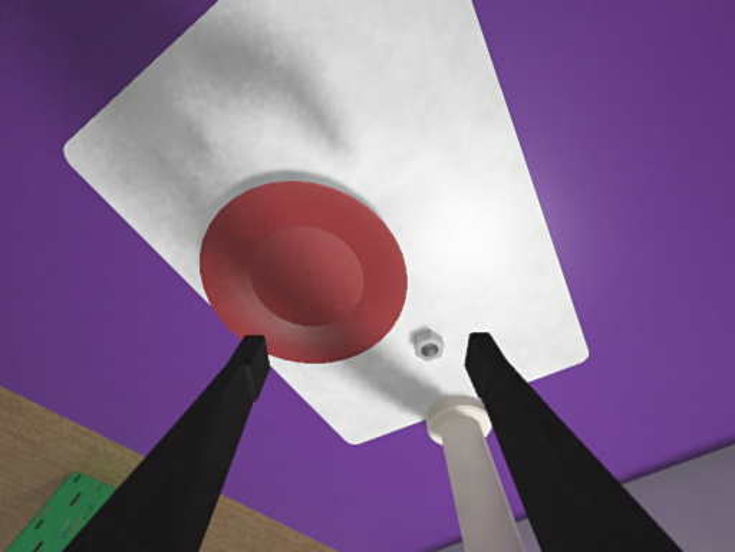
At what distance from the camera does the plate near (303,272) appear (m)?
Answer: 0.32 metres
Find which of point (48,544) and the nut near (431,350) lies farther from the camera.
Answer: point (48,544)
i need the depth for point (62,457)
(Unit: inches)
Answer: 75 inches
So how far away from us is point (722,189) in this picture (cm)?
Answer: 28 centimetres
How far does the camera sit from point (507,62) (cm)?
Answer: 24 centimetres
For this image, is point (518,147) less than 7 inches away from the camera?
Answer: no
